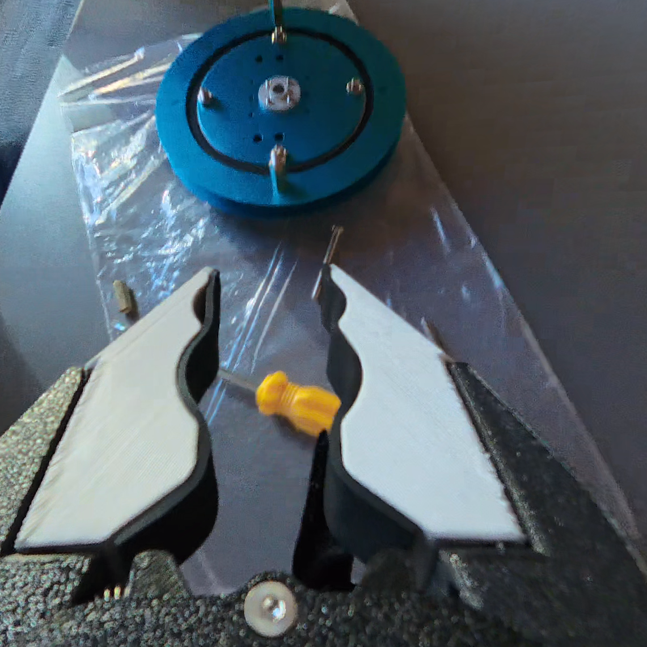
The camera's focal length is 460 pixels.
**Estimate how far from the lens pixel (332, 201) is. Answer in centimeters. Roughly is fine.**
approximately 21cm

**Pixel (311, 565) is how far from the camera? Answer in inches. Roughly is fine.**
approximately 7in

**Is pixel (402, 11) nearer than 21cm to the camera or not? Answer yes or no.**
no

